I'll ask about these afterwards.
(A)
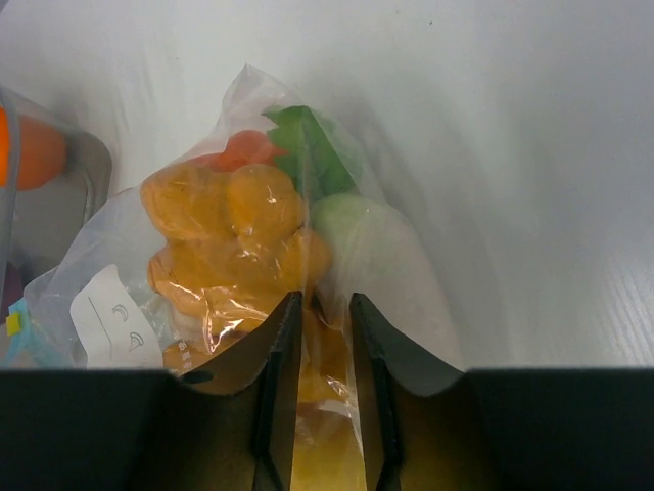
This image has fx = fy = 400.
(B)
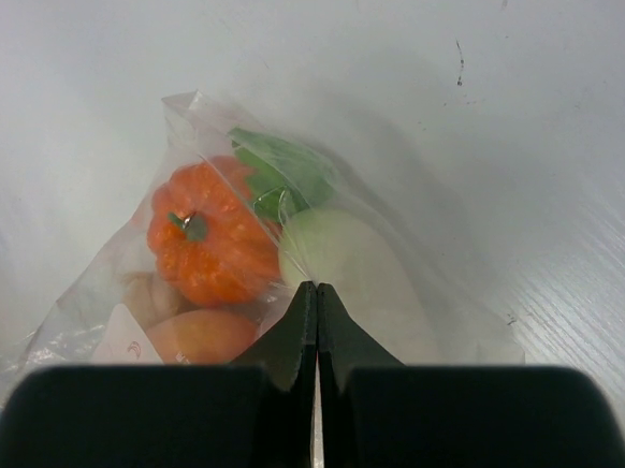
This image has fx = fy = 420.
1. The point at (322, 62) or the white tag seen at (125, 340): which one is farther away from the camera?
point at (322, 62)
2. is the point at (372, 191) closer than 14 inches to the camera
Yes
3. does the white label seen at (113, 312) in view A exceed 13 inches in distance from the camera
No
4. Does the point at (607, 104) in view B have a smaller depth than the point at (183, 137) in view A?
Yes
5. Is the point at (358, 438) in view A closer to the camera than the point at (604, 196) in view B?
Yes
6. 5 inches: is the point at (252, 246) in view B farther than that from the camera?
Yes
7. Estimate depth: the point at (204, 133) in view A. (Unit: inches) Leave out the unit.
11.3
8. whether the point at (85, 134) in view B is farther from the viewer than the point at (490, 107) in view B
Yes
